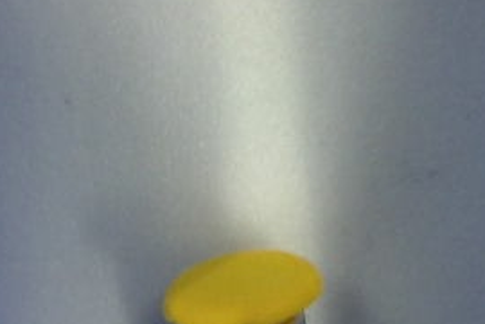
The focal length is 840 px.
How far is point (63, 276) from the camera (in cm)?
22.0
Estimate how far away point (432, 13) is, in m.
0.21
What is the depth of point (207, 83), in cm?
21.5
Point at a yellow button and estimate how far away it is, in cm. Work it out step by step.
Location: (241, 297)
Endpoints: (166, 297), (315, 297)
Apparent span = 315 - 166 = 149 px
True span ≈ 3.6 cm
Distance from the camera = focal length * true span / apparent span = 840 * 3.6 / 149 = 20.3 cm
